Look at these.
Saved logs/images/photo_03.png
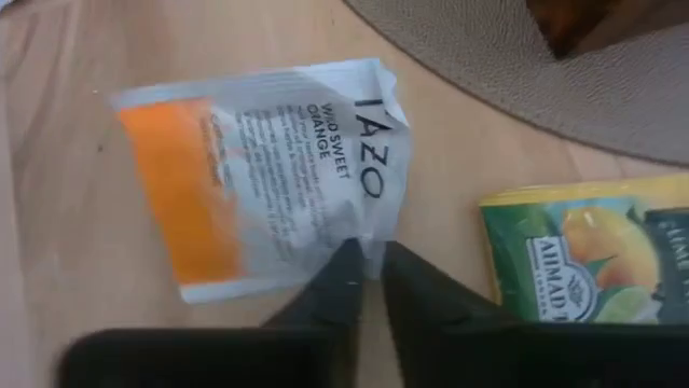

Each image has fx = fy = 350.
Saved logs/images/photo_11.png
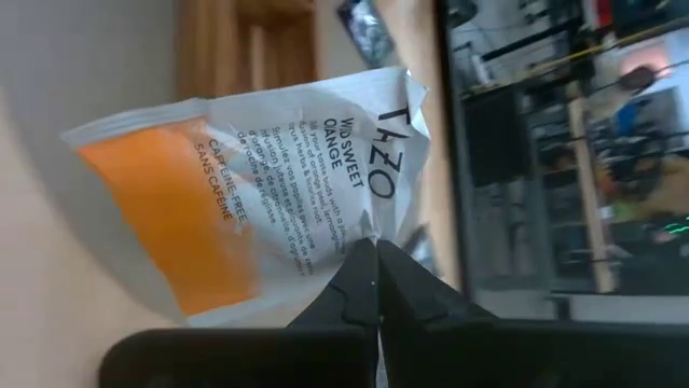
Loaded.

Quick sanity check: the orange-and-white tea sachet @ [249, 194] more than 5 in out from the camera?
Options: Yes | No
No
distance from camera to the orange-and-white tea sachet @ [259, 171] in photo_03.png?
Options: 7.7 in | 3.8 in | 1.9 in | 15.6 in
3.8 in
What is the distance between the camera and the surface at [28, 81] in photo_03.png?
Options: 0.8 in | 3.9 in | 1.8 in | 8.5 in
3.9 in
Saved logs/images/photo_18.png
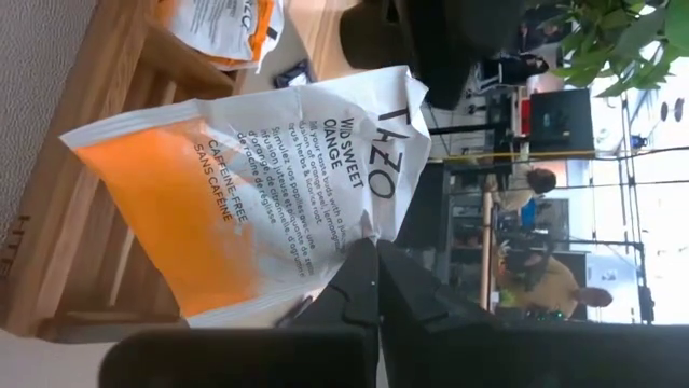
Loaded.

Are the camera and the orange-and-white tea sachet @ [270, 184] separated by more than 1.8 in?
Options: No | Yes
Yes
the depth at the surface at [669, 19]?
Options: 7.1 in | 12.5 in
12.5 in
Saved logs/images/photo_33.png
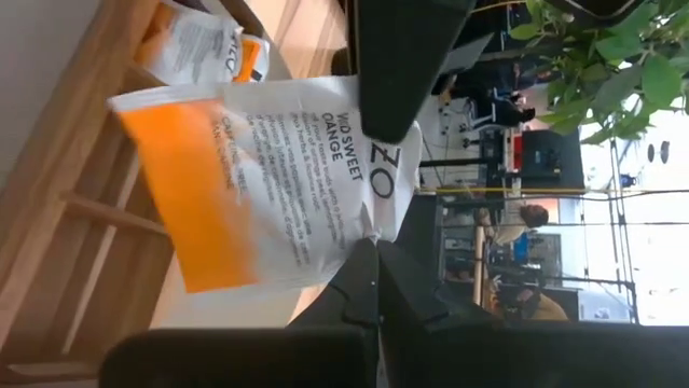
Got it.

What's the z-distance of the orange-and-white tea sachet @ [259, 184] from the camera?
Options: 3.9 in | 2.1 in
3.9 in
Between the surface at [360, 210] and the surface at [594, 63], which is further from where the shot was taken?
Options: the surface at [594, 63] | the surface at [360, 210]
the surface at [594, 63]
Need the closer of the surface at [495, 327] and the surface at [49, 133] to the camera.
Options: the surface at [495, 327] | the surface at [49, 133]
the surface at [495, 327]
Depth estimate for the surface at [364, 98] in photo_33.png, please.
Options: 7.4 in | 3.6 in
3.6 in
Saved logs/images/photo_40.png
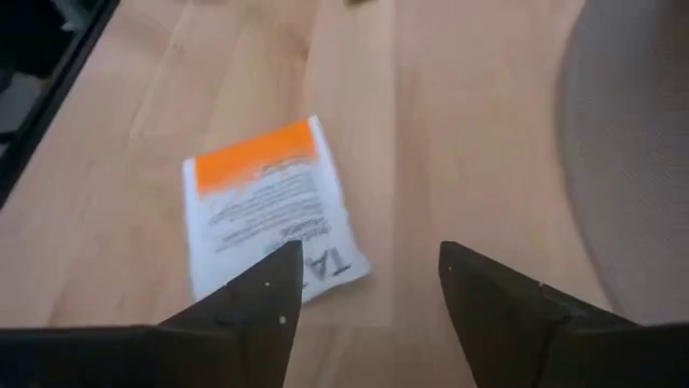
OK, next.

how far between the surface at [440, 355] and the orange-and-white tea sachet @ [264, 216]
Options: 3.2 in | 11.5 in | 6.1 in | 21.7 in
3.2 in
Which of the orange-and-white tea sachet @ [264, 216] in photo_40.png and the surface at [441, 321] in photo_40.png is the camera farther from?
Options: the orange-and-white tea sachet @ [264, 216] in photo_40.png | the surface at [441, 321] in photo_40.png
the orange-and-white tea sachet @ [264, 216] in photo_40.png
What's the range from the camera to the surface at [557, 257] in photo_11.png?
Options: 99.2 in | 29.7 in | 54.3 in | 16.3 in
99.2 in
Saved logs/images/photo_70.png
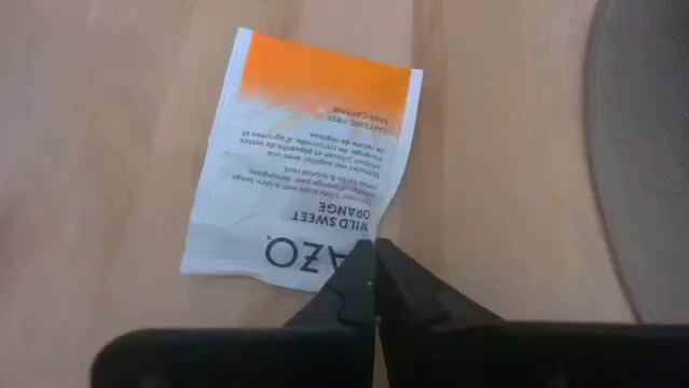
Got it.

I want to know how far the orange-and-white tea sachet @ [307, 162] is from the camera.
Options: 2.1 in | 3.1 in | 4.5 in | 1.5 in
4.5 in
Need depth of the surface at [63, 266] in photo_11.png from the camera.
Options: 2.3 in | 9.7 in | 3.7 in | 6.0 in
6.0 in
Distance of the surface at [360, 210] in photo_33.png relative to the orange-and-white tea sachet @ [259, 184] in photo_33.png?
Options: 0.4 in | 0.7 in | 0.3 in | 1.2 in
1.2 in
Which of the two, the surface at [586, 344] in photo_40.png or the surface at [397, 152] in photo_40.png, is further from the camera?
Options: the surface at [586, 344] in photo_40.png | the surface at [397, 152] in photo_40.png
the surface at [397, 152] in photo_40.png
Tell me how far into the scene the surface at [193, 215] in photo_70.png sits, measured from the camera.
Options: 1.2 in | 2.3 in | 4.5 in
4.5 in
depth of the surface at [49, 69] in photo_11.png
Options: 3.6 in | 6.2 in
6.2 in
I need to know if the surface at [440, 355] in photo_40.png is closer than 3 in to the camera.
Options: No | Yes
No
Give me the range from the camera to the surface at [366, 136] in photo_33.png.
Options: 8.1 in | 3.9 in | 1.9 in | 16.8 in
3.9 in
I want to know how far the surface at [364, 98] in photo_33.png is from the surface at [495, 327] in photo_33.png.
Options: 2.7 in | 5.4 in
2.7 in
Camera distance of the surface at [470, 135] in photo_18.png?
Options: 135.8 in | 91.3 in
135.8 in
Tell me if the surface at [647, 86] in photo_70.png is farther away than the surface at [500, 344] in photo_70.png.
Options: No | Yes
Yes
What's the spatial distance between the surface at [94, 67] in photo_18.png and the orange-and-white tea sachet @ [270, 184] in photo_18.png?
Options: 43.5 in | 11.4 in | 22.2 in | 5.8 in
5.8 in
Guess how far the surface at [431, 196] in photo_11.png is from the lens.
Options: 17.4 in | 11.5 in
17.4 in
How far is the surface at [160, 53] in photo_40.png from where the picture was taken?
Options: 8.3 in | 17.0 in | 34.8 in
8.3 in
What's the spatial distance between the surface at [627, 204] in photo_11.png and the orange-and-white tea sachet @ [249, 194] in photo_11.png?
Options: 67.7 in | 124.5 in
124.5 in
